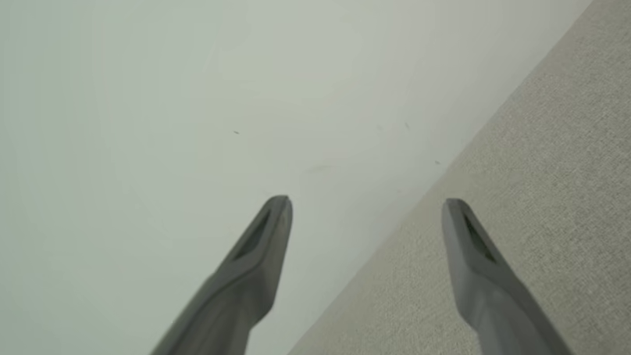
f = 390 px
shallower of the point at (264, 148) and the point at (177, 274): The point at (264, 148).
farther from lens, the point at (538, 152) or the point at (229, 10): The point at (229, 10).
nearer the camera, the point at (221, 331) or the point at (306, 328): The point at (221, 331).
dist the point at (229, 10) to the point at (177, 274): 22 inches.
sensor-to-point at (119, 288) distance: 36 inches.
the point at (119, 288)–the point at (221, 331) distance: 38 inches.
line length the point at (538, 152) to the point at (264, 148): 20 inches.
